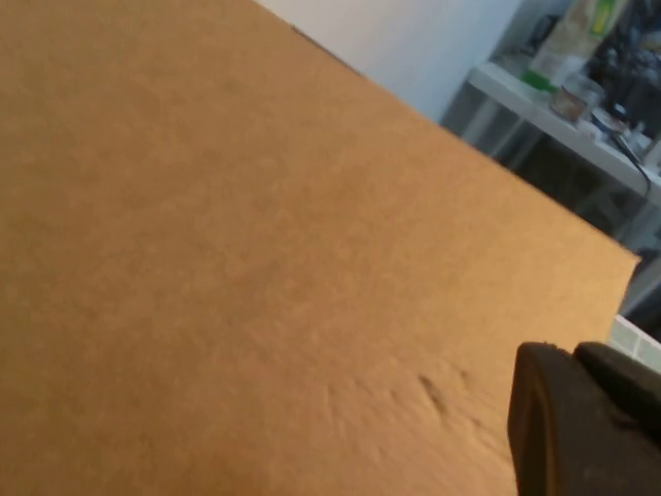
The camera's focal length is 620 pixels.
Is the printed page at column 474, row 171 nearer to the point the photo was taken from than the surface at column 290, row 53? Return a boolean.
No printed page in view, so I can't say.

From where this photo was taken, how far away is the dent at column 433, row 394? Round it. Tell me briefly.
Around 0.19 meters.

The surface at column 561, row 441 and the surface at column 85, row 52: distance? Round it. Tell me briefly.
Straight line: 0.24 meters.

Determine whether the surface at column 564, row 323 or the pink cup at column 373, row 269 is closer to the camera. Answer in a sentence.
There isn't a pink cup in this view.

